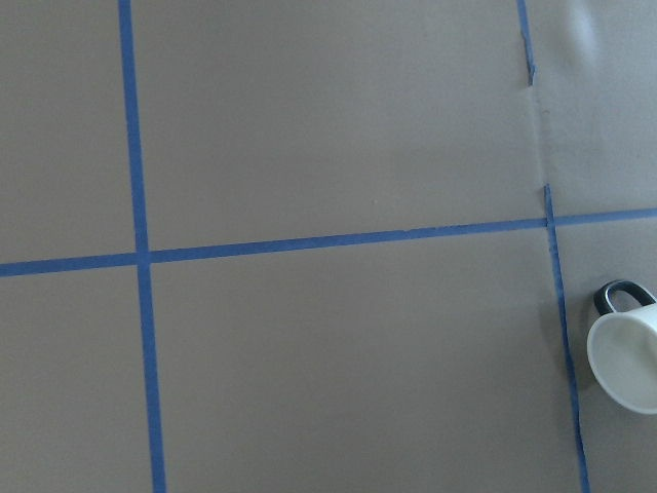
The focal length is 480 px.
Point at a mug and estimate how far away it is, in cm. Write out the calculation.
Position in the image: (621, 343)
Edges: (622, 280), (622, 405)
Size in pixels = 405 - 280 = 125 px
Actual size: about 12.5 cm
Depth = focal length * actual size / size in pixels = 480 * 12.5 / 125 = 48.0 cm
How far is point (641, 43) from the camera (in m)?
0.55
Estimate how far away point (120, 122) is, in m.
0.39
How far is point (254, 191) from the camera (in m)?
0.41
